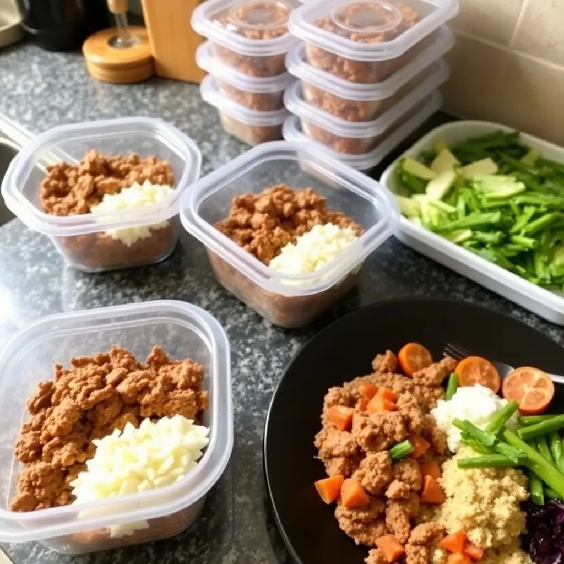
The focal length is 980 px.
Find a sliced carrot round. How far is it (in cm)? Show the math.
Pixel: (529, 390)
Edge pixels: (505, 377), (551, 401)
Span in pixels = sqrt((551 - 505)**2 + (401 - 377)**2) = 52 px
Actual span ~ 3.4 cm
Depth = focal length * actual span / span in pixels = 980 * 3.4 / 52 = 64.1 cm
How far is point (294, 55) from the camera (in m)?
0.76
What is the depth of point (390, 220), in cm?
69.6
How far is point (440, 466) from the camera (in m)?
0.61
